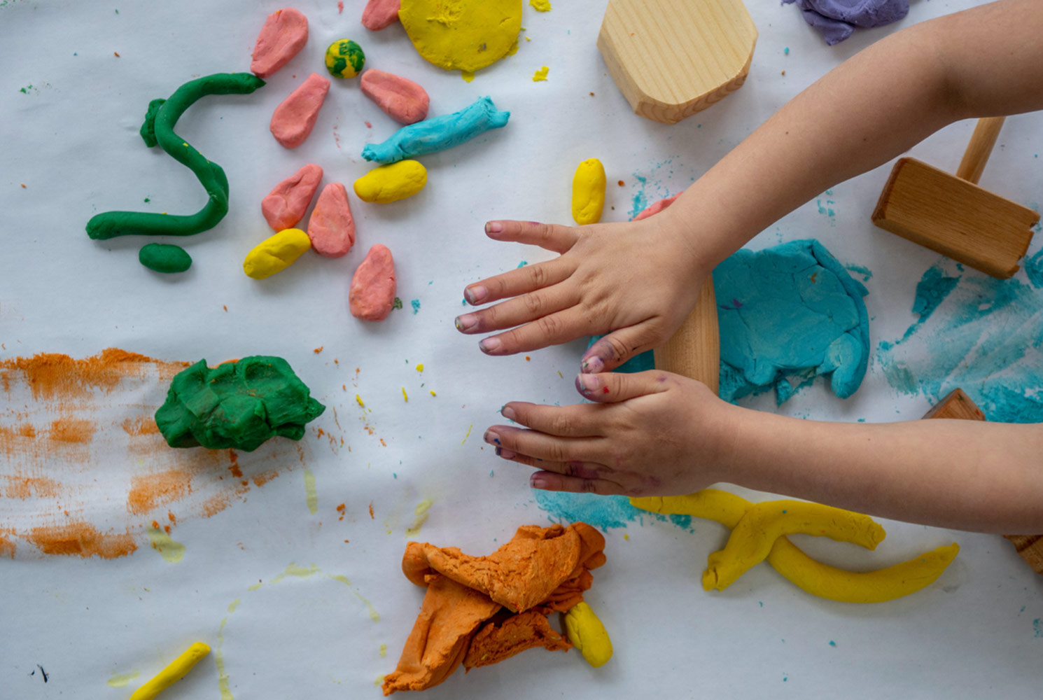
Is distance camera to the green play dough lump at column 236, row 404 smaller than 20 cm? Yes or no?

no

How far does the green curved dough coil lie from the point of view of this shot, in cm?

44.8

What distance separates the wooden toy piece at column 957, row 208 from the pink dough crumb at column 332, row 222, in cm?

32.1

